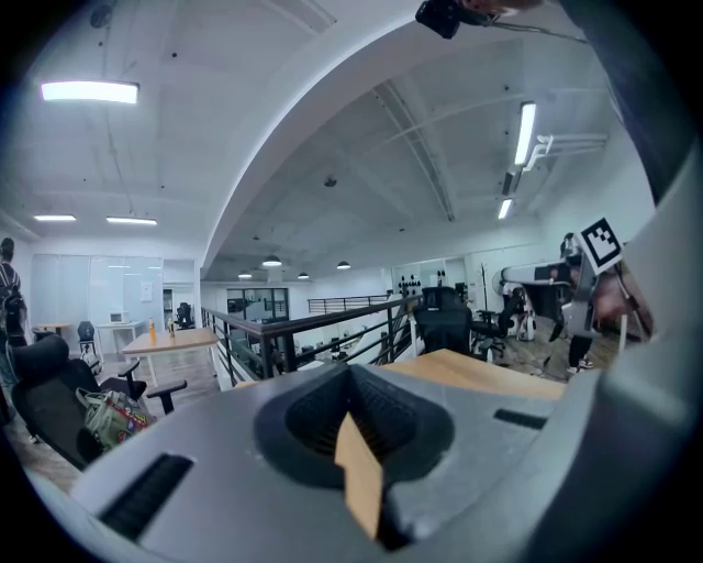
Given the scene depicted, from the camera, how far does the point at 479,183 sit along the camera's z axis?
3083 millimetres

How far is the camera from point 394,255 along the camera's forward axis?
5610mm

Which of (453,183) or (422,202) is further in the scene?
(422,202)

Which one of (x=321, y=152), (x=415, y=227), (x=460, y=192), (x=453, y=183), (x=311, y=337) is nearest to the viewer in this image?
(x=321, y=152)

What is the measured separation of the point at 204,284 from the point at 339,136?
6.16m

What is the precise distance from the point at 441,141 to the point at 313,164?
7.603 ft

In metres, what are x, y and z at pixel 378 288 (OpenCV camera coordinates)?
(0.943, 0.272, 5.662)

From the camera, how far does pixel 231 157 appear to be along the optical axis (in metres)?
2.07

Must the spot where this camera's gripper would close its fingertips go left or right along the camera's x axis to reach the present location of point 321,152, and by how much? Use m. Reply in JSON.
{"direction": "left", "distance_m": 0.529}

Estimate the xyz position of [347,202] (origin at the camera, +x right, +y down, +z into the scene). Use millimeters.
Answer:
(-91, -2052, 4113)

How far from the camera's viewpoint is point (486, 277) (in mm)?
4364

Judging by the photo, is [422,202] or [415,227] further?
[415,227]

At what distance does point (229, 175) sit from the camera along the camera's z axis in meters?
2.43

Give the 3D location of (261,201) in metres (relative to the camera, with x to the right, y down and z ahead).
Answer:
(-2.181, -1.938, 3.546)

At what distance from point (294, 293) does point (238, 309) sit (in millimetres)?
2202

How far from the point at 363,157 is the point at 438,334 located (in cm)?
312.0

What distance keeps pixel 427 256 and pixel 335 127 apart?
14.820ft

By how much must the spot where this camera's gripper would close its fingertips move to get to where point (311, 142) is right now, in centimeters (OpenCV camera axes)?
(-65.9, -232.7, 210.3)

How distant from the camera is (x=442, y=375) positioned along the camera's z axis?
0.63m

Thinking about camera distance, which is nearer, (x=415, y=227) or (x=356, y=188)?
(x=356, y=188)

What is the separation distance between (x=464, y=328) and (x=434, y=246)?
4761 mm

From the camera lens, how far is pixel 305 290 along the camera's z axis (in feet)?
21.77

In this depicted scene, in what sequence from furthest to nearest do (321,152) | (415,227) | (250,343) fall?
(250,343) → (415,227) → (321,152)

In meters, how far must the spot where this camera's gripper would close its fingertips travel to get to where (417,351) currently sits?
2.41

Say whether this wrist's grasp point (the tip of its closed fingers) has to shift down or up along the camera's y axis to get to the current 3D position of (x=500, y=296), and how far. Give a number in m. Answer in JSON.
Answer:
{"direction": "down", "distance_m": 0.427}

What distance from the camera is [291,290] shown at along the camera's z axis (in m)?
6.03

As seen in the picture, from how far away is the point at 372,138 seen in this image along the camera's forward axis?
7.279ft
